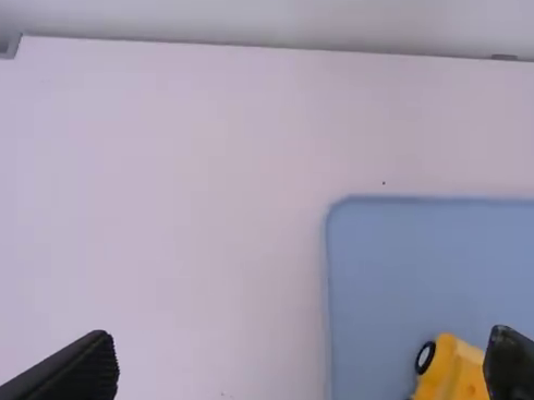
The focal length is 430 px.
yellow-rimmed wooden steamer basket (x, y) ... not found
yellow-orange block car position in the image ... x=450, y=398
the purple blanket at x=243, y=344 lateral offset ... no purple blanket visible
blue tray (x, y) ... x=437, y=256
